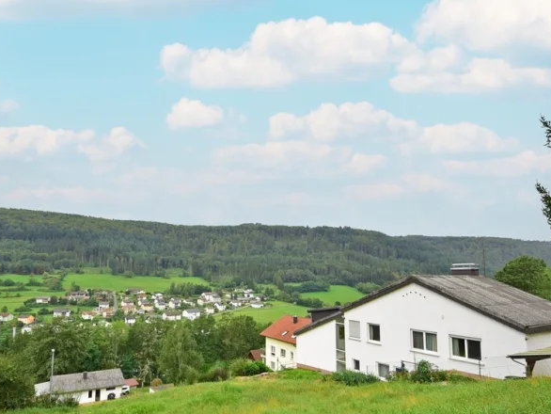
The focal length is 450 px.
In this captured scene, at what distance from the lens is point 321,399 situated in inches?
529

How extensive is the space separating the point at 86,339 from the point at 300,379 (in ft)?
184

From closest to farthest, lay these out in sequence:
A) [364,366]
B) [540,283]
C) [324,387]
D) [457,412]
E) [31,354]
[457,412], [324,387], [364,366], [540,283], [31,354]

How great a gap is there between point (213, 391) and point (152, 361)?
211 feet

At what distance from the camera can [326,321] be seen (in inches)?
1194

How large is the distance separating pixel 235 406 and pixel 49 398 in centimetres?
1508

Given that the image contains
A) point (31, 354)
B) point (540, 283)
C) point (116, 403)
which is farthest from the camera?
point (31, 354)

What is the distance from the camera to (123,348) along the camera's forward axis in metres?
78.6

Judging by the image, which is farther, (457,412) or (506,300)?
(506,300)

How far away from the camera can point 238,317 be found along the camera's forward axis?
258ft

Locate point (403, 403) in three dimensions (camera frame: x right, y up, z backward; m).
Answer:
(2.96, -4.52, -10.24)

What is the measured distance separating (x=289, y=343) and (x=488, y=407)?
37678mm

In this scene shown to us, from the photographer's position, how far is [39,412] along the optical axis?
783 inches

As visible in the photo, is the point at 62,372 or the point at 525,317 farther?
the point at 62,372

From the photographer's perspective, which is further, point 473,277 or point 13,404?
point 473,277

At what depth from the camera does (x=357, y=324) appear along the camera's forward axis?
2632 centimetres

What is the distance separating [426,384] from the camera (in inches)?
611

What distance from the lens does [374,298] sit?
81.9 feet

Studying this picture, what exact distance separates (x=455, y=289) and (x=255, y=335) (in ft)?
190

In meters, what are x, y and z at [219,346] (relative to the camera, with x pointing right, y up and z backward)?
(-9.39, -23.61, -76.06)

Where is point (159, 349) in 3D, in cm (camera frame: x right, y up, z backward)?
(-1963, -2421, -7668)

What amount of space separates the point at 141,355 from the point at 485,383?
72.9 meters

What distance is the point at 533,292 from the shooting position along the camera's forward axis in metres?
46.2
